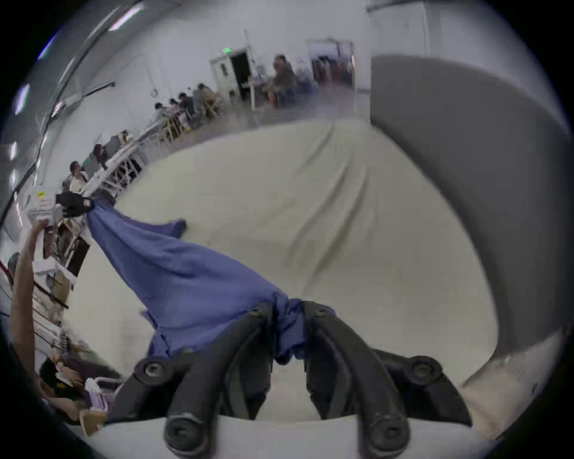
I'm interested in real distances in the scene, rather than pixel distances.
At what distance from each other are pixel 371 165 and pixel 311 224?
1.331ft

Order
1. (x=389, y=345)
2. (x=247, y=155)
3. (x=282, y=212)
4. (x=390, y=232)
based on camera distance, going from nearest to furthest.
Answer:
(x=389, y=345)
(x=390, y=232)
(x=282, y=212)
(x=247, y=155)

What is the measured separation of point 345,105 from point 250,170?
4.38m

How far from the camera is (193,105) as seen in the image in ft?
10.29

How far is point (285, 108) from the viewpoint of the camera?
3525 millimetres

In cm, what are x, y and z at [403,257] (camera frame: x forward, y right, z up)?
(37.2, 30.2, -7.2)

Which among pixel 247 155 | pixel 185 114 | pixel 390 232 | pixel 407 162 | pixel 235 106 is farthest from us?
pixel 235 106

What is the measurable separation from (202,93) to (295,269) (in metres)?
5.13

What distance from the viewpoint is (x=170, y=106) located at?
318.1 cm

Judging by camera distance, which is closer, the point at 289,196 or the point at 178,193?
the point at 289,196

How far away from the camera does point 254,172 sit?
68.4cm

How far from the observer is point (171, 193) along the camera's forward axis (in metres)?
0.71

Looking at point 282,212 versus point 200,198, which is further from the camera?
point 200,198

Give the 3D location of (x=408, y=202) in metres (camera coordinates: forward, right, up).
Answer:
(0.479, 0.414, 0.093)

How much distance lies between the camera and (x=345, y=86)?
5.07m

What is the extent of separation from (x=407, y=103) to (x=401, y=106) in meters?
0.07

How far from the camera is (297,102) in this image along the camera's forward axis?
148.96 inches

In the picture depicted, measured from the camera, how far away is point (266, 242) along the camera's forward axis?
45.9 centimetres

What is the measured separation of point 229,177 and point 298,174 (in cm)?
30.5

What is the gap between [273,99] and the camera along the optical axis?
3.13 m

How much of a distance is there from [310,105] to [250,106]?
6.379 ft

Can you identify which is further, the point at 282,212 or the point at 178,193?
the point at 178,193

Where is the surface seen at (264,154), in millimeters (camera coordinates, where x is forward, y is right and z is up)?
(788, -112, 377)
